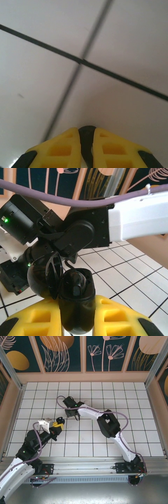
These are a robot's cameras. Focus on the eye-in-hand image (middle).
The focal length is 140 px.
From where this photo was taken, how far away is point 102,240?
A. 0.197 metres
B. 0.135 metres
A

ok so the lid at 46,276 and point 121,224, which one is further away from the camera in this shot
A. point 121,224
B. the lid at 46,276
A

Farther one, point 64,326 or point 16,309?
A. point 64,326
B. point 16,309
B

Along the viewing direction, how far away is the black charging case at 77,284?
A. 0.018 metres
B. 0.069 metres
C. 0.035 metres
B

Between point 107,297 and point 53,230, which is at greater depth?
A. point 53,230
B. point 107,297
B

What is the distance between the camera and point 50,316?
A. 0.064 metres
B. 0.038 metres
A

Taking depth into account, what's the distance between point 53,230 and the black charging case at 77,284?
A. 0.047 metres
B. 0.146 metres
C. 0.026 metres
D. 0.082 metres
B

